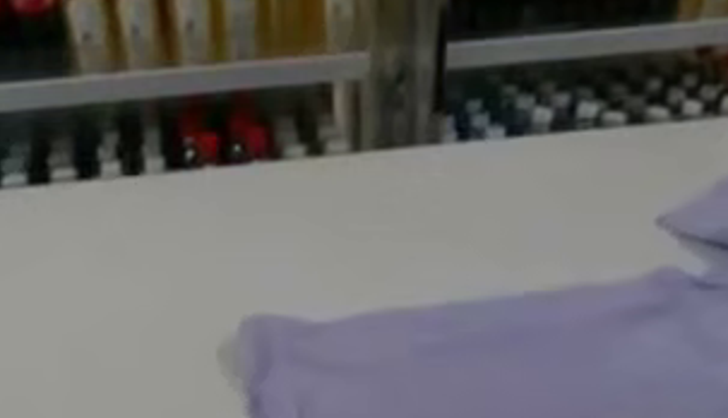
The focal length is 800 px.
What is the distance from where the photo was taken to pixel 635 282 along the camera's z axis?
0.54m

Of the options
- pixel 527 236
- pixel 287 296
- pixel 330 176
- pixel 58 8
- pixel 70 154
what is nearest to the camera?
pixel 287 296

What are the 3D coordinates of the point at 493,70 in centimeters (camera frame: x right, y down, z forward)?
(23.2, -24.8, 150.8)

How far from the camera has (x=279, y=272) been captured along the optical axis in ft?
1.77

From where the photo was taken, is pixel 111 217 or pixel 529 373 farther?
pixel 111 217

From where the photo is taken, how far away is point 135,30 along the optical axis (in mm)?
1122

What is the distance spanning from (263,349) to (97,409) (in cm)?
10.1

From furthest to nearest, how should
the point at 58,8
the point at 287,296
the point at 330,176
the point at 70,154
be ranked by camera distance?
the point at 70,154, the point at 58,8, the point at 330,176, the point at 287,296

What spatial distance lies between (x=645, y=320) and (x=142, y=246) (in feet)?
1.12

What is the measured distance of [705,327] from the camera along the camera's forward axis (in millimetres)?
495

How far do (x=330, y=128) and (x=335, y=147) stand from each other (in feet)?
0.24

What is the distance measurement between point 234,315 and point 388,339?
0.324 feet

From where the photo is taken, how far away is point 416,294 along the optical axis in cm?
52.2

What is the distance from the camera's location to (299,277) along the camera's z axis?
536 millimetres

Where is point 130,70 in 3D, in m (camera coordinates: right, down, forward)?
(-0.340, -0.198, 1.146)

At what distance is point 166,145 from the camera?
1.27 meters

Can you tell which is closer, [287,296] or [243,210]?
[287,296]

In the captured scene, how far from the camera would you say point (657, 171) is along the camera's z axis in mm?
695

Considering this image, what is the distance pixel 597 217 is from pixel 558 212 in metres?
0.03

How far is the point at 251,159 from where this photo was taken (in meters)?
1.23

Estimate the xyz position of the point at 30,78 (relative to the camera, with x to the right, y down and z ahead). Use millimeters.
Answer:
(-473, -184, 1100)

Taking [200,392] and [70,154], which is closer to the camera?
[200,392]

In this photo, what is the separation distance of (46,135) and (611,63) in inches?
41.45
